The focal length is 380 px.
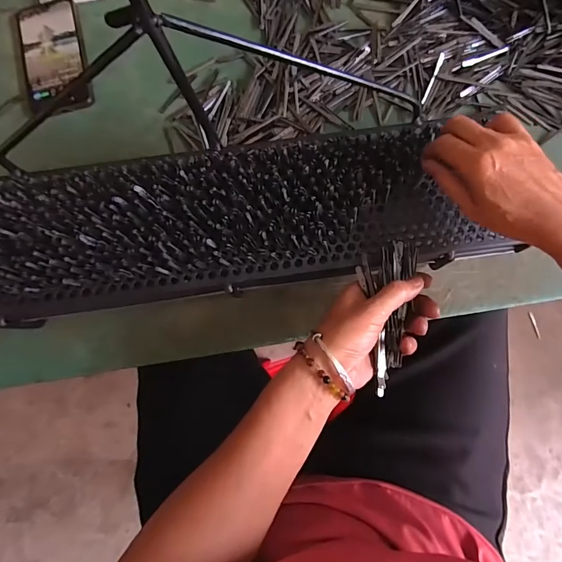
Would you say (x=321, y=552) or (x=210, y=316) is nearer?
(x=321, y=552)

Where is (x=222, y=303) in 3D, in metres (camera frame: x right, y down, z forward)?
(-0.060, 0.021, 0.428)

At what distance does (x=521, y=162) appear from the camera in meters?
0.254

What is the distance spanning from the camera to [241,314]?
0.428 metres

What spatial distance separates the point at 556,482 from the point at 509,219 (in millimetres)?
986

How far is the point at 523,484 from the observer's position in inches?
36.86

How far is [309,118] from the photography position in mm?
450

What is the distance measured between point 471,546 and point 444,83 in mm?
484

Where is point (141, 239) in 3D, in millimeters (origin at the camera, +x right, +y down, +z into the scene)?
(-126, -42, 370)

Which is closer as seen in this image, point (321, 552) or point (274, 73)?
point (321, 552)

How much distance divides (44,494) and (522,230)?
47.66 inches

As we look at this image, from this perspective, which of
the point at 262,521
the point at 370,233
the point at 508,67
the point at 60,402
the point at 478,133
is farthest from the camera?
the point at 60,402

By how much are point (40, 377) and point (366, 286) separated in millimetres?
364

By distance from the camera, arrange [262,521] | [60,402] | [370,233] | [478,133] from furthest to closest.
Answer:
[60,402]
[370,233]
[262,521]
[478,133]

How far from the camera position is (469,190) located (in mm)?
278

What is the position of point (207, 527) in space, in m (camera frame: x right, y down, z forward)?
(-0.048, 0.170, 0.301)

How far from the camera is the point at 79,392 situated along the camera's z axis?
1087 millimetres

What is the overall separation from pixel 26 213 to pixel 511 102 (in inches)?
21.45

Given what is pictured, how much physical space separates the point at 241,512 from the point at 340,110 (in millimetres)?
418

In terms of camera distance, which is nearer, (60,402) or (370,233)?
(370,233)

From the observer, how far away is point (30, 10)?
0.508 m

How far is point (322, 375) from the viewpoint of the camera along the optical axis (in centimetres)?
29.9

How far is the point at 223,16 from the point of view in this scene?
48.7 cm
